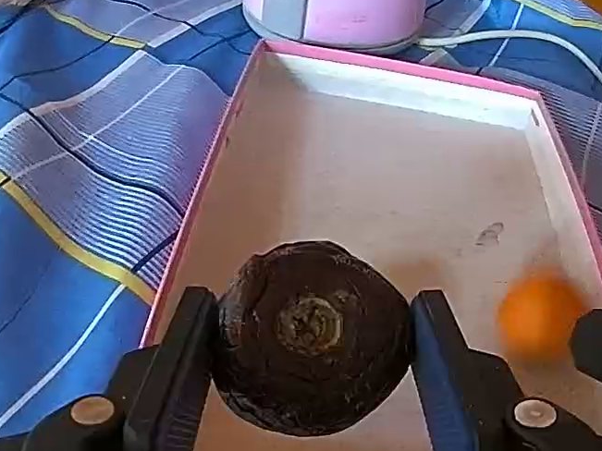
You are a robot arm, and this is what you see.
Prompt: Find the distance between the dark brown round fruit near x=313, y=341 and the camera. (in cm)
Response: 10.2 cm

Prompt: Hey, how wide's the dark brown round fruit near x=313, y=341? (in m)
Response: 0.037 m

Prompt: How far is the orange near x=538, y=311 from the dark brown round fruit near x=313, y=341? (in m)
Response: 0.142 m

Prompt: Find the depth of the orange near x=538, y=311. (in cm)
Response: 20.7 cm

